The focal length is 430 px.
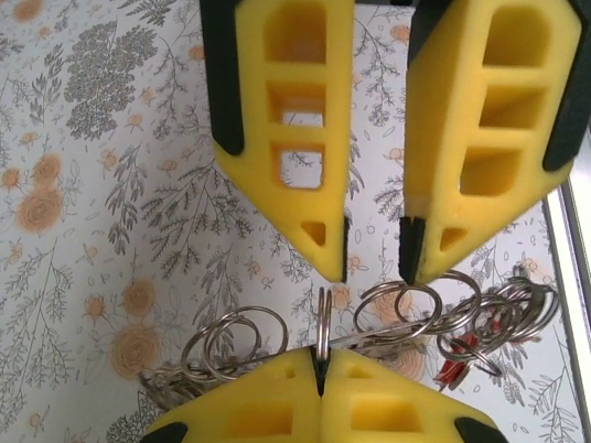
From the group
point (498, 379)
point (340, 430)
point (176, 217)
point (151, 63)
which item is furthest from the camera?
point (151, 63)

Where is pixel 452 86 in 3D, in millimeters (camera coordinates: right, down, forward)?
(27, -23, 73)

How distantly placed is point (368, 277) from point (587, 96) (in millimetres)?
254

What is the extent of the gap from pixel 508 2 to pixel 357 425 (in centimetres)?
7.3

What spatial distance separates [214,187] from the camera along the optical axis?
374 mm

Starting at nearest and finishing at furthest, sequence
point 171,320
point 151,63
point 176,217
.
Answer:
point 171,320, point 176,217, point 151,63

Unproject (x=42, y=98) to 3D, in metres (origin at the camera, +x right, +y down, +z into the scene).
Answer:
(-0.267, -0.130, 0.459)

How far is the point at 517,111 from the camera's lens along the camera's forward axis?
3.13 inches

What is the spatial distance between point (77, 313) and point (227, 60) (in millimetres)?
344

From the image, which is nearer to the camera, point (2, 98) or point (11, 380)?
point (11, 380)

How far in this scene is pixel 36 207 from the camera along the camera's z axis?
40.7 cm

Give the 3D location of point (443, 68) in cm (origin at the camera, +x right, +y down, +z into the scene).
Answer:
(2.8, -2.9, 7.9)

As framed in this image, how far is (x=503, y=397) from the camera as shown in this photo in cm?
27.1

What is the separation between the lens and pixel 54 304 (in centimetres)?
36.5

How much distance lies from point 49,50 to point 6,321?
0.30 metres

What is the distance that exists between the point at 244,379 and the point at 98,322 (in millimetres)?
315

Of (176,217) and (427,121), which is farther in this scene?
(176,217)

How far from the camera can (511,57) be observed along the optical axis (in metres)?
0.08

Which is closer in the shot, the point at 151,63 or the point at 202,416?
the point at 202,416

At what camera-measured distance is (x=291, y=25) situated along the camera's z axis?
0.08 m

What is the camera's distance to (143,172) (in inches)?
15.58

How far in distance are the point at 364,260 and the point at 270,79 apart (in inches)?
10.24

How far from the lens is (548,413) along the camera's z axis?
0.26 meters
